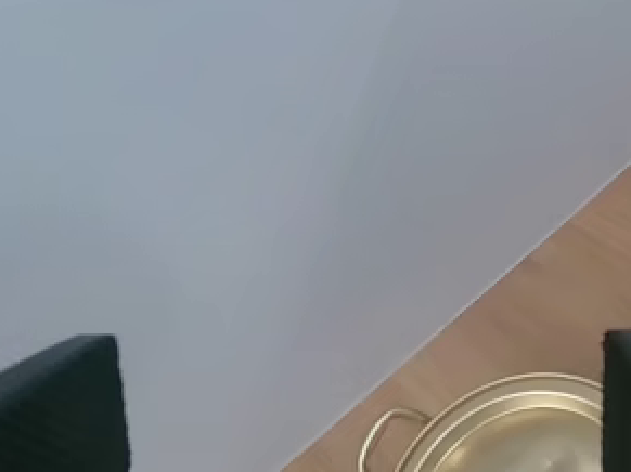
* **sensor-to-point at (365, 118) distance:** 52.3 cm
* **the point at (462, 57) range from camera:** 52.9 cm
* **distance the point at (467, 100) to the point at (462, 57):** 3.2 cm
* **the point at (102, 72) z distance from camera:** 44.3 cm
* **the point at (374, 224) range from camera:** 56.8 cm
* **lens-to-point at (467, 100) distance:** 54.9 cm
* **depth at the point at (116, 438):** 12.5 cm
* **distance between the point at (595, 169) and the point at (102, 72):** 37.8 cm
